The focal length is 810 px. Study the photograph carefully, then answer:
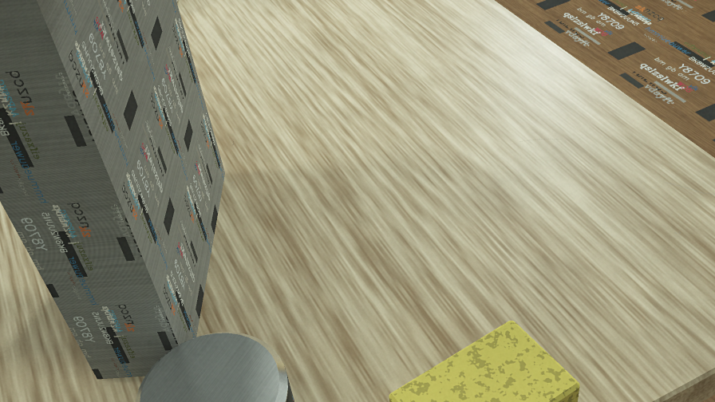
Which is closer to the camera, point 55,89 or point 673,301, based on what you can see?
point 55,89

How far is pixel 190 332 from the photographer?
50.3 centimetres

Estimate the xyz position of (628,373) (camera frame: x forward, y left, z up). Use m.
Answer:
(0.464, -0.155, -0.099)

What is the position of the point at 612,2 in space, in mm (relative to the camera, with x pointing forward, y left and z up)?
(2532, -794, 618)

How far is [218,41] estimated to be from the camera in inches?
30.85

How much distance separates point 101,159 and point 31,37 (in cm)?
6.7

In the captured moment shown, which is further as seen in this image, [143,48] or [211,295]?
[211,295]

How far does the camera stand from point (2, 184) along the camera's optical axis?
0.392 meters

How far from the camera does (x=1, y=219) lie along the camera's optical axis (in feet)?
2.041

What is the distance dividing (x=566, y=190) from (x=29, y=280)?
0.385m

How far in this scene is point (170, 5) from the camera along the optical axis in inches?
20.40

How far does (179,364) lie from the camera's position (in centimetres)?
45.8

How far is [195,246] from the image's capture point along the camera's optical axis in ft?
1.745

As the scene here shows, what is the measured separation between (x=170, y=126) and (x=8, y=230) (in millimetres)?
200

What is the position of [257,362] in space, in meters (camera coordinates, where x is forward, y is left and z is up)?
(0.453, 0.056, -0.090)

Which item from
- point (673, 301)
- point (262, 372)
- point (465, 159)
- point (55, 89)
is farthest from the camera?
point (465, 159)

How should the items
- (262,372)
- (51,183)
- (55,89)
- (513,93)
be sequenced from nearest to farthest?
(55,89) < (51,183) < (262,372) < (513,93)

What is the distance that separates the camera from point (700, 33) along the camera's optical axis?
2.355 m

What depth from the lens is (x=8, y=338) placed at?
1.747 feet

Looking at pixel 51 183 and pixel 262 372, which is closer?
pixel 51 183

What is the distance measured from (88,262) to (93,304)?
3.4 centimetres

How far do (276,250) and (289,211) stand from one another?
0.130ft

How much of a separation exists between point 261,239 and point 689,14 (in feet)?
7.284
